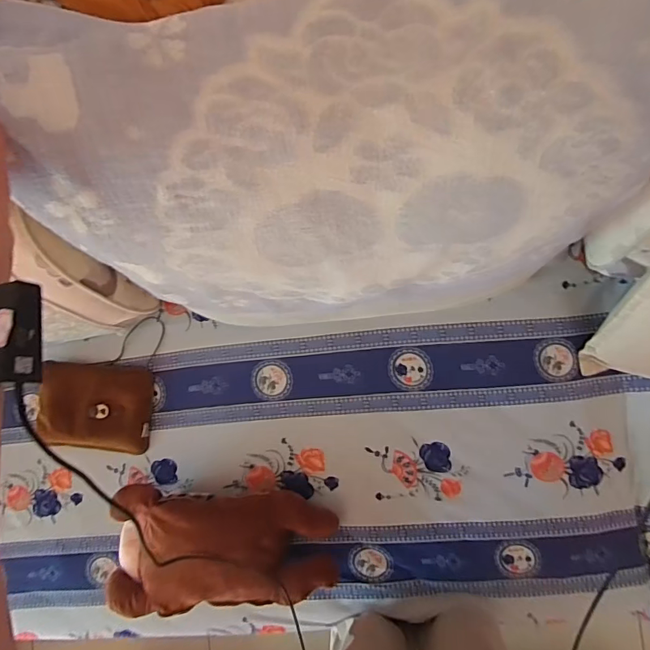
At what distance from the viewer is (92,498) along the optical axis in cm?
98.8

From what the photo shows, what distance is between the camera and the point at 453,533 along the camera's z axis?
0.862m

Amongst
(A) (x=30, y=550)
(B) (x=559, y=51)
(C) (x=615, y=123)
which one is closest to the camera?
(B) (x=559, y=51)

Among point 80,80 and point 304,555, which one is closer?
point 80,80

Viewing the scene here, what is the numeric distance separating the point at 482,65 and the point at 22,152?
41.6cm

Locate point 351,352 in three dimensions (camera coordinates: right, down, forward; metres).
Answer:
(0.053, 0.055, 0.889)

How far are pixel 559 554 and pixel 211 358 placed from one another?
0.780 meters

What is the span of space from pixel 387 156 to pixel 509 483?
0.695 m

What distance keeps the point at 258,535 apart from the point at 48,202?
655 mm

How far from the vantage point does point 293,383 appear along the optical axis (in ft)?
2.981

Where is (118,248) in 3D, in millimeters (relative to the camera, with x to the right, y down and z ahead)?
(-231, -86, 497)

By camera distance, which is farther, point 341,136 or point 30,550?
point 30,550

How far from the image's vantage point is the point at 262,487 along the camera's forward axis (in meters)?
0.920

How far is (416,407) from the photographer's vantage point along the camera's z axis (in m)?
0.870

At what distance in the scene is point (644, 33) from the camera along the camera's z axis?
0.358 m

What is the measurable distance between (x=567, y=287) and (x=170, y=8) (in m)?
0.787

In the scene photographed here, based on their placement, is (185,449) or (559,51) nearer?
(559,51)

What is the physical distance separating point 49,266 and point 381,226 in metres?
0.514

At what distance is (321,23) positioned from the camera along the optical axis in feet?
1.243

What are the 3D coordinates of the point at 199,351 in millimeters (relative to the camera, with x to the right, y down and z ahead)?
(-267, 57, 949)

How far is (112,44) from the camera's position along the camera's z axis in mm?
389

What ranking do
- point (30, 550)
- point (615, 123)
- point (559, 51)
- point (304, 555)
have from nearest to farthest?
point (559, 51) < point (615, 123) < point (304, 555) < point (30, 550)

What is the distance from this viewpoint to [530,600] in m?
0.857
